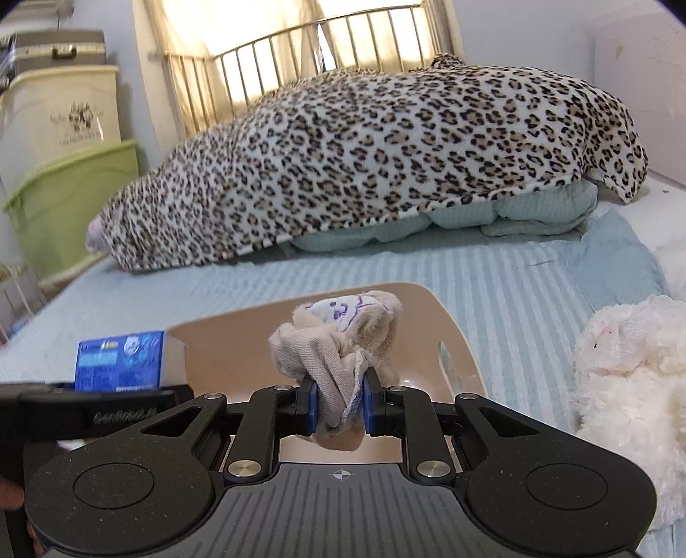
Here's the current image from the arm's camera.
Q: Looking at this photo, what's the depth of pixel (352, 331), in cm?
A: Depth: 13.5 centimetres.
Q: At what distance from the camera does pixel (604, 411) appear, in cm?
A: That's 15.8 centimetres.
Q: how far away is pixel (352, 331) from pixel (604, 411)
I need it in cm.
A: It's about 19.2 centimetres.
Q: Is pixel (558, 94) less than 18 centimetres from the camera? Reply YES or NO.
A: NO
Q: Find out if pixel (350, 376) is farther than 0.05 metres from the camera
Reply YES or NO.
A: YES
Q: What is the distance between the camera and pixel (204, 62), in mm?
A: Roughly 1483 millimetres from the viewpoint.
